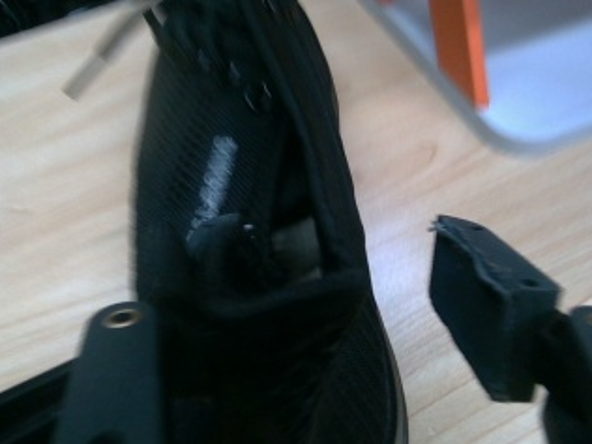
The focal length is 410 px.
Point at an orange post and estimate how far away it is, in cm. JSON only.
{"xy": [456, 23], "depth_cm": 19.4}
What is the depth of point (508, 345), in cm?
7.2
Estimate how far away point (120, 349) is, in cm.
6.2
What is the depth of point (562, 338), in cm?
6.6
